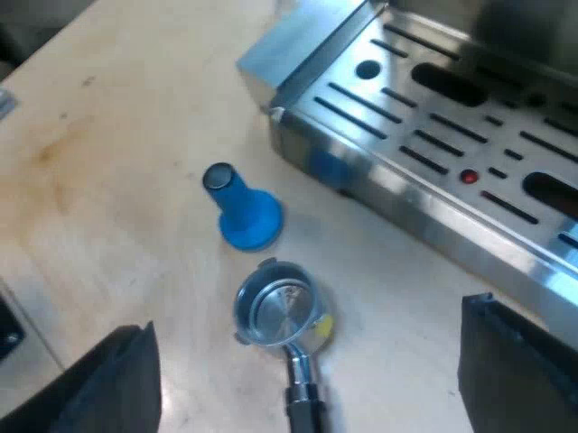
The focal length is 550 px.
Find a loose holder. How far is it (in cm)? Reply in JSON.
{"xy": [275, 307], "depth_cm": 37.4}
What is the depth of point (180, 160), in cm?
49.0
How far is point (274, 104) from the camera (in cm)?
41.7
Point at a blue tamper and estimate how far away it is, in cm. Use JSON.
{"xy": [242, 212], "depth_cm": 39.2}
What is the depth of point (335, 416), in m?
0.351
